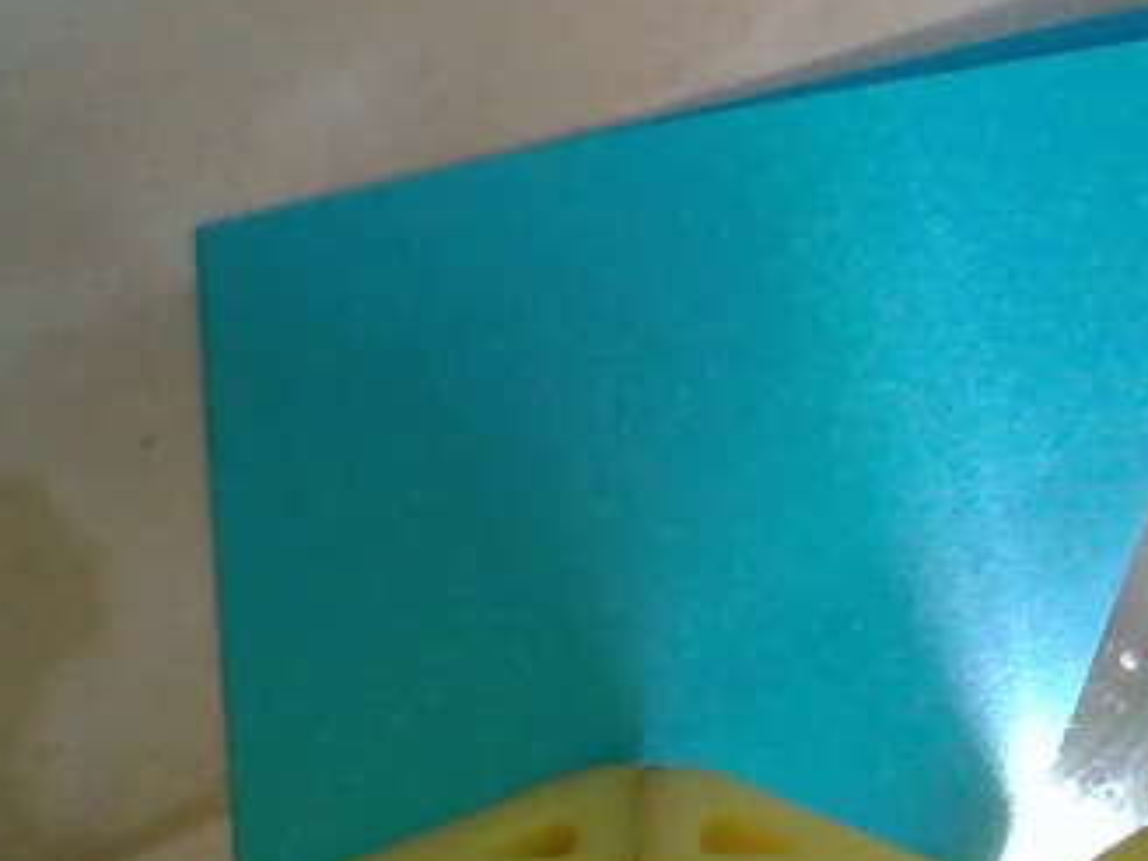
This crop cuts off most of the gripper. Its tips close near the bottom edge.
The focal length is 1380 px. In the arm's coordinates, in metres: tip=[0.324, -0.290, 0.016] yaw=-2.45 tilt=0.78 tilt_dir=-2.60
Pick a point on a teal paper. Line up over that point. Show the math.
Teal paper: at (726, 435)
Where the gripper would land: (616, 822)
Error right in the image ≈ 0.008 m
Error up in the image ≈ 0.030 m
Image right, in the arm's axes = (cos(yaw), sin(yaw)) = (cos(-2.45), sin(-2.45)) = (-0.770, -0.638)
Image up, in the arm's axes = (-sin(yaw), cos(yaw)) = (0.638, -0.770)
Move = error right · image right + error up · image up = 0.008 · (-0.770, -0.638) + 0.030 · (0.638, -0.770) = (0.013, -0.028) m
Target = tip + move = (0.324, -0.290) + (0.013, -0.028) = (0.337, -0.318) m
Distance to move = √(0.013² + (-0.028)²) = 0.031 m
Lined up before moving (within 0.02 m)? 0.031 ≥ 0.02, so no
